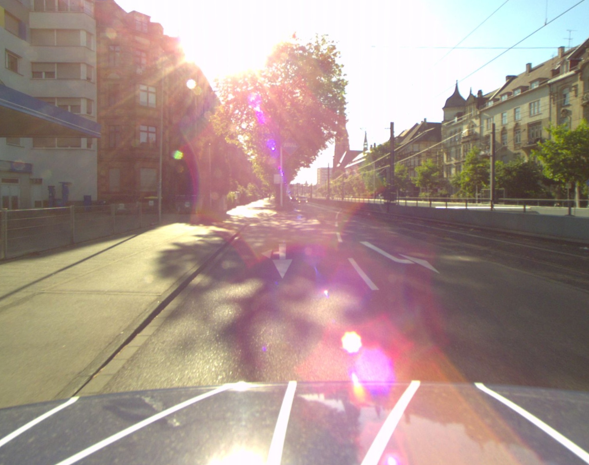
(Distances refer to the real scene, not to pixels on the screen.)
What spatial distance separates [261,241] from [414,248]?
18.2 feet

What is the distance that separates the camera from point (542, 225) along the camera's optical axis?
39.3 feet

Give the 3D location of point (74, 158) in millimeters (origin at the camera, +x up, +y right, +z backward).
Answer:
(6068, -17877, -28997)

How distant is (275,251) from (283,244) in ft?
4.31

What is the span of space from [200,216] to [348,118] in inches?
872

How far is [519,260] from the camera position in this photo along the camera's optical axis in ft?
29.1

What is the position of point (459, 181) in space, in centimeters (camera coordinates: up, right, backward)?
(841, 2645, -5801)

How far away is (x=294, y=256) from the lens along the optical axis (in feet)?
32.7

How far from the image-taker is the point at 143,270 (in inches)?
304

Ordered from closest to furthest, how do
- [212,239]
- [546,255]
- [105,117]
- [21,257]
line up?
[21,257], [546,255], [212,239], [105,117]

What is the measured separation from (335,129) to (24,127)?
28751 mm

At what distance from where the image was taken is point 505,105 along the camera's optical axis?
55116 mm

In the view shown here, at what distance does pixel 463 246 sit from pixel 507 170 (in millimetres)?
42277

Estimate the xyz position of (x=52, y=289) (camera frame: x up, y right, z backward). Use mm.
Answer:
(-923, -4019, -6107)

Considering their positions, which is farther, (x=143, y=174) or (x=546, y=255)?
(x=143, y=174)

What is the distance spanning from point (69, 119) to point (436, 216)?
18338mm

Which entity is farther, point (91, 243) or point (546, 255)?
point (91, 243)

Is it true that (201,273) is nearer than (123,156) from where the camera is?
Yes

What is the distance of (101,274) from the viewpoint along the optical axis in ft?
23.8

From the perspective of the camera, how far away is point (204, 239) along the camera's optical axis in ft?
43.4

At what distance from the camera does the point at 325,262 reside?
9.11 metres

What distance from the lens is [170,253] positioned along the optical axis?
1005cm

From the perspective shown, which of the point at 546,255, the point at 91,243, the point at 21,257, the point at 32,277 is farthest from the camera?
the point at 91,243
